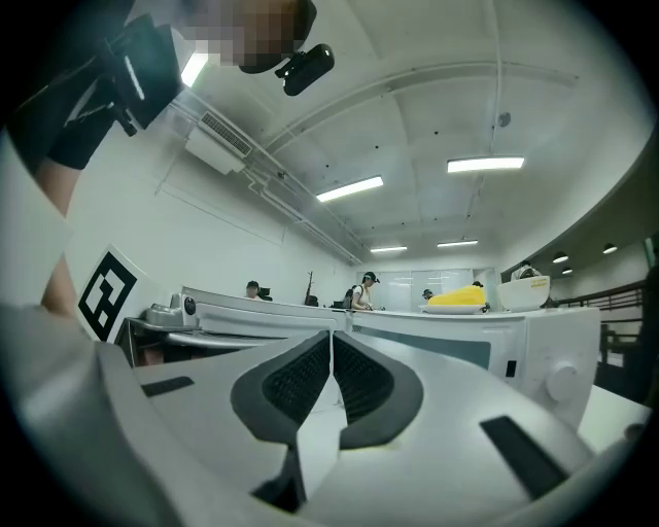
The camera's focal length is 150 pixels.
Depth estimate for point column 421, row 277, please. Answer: Somewhere near 4.90 metres.
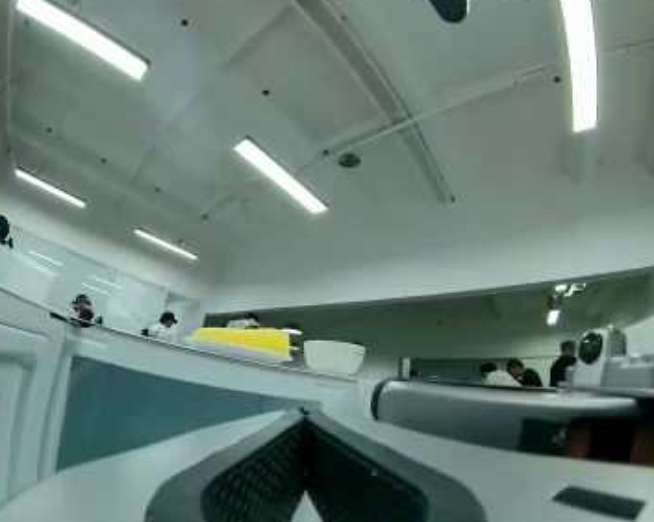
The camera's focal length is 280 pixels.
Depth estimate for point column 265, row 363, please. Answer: Somewhere near 0.28 metres.
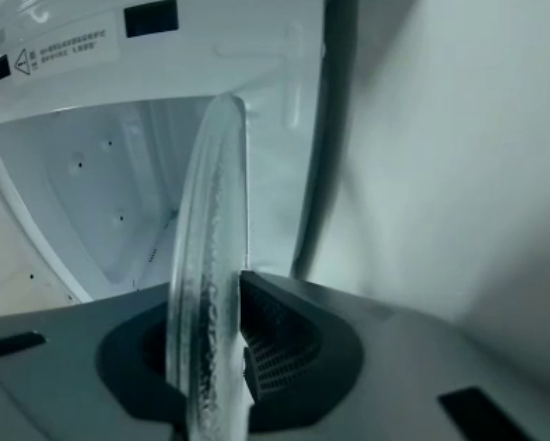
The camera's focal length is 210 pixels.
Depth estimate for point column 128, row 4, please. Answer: Somewhere near 0.04 metres.
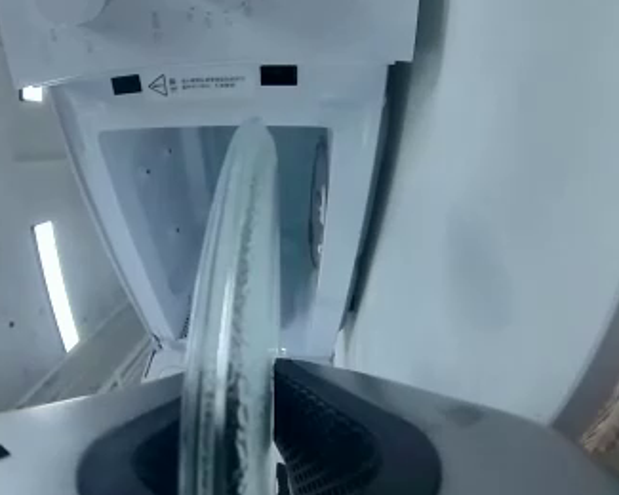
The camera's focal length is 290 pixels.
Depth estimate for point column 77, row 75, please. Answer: Somewhere near 0.11 metres.
